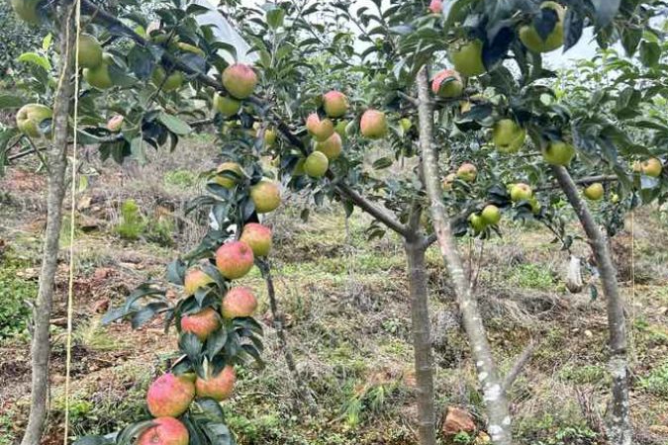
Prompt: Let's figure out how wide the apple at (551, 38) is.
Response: 7 cm

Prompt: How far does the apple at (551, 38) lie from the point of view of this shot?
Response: 125 cm

